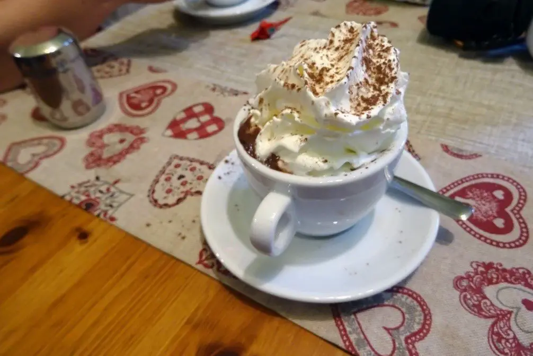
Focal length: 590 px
**How far back from the lens is the white saucer at 321,256, in inches?**
15.0 in

**How far back from the lens is the shaker lid, in inches?**
19.8 in

**How far back from the lens is the metal spoon, in inches?**
15.6 in

**How far back from the lens is the stainless steel sugar shaker, in inches?**
20.1 in

**How far back from the lens is the white ceramic cup at 313,197, in inches?**
13.5 in

**How far back from the lens is the spot at pixel 177,256, in inches?**
15.8 in

**The spot at pixel 446,31 is how far from the camera, in inches?**
22.6 in

